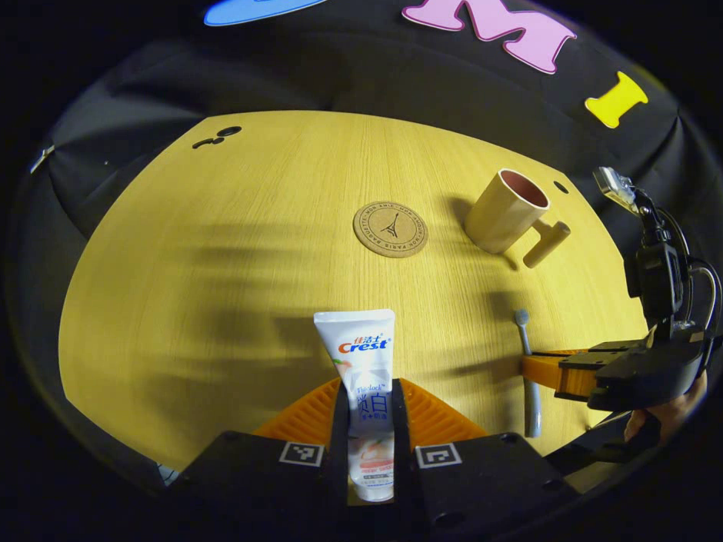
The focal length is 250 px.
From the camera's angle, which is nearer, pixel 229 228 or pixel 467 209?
pixel 229 228

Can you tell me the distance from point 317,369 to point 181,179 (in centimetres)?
36.2

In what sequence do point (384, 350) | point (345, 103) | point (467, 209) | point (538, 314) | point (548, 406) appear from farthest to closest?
point (345, 103)
point (467, 209)
point (538, 314)
point (548, 406)
point (384, 350)

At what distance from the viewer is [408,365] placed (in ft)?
0.659

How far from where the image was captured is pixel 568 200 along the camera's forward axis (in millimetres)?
460

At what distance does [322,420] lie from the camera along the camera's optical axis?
0.294ft

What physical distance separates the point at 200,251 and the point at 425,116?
55.9 centimetres

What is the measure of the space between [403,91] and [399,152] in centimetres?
20.5

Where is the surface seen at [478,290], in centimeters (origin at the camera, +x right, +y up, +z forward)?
(13.2, -2.6, 25.7)

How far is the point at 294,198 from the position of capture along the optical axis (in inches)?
11.24

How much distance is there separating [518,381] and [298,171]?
1.348ft

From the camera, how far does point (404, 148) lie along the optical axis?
15.76 inches

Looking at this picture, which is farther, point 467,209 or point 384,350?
point 467,209

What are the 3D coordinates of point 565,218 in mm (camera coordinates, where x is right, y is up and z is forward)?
(454, 138, 400)

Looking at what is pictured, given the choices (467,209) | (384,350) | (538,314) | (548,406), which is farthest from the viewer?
(467,209)

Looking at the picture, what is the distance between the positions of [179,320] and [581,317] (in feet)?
1.731

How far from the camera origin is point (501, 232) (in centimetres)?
25.9

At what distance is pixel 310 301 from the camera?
220mm

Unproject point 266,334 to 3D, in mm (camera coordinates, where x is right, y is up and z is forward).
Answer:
(-83, -61, 196)

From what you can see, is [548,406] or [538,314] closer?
[548,406]

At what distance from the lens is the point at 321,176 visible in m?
0.317

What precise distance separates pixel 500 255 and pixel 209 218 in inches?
14.80

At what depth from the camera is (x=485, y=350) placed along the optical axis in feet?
0.718
